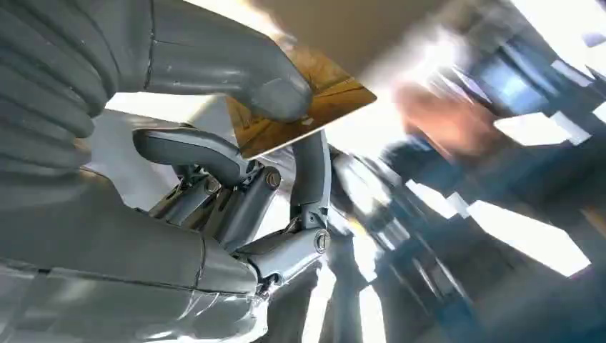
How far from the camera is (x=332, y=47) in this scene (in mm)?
397

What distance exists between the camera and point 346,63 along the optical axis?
390 millimetres

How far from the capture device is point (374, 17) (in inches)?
15.15
